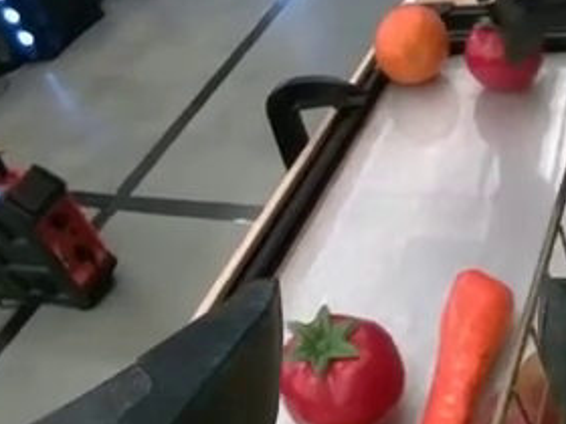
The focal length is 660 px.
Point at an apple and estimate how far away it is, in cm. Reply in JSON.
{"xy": [508, 77], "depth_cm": 56.9}
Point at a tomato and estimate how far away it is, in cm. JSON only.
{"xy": [340, 362], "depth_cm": 34.6}
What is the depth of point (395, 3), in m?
2.757
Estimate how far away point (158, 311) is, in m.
1.716
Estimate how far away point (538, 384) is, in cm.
33.8
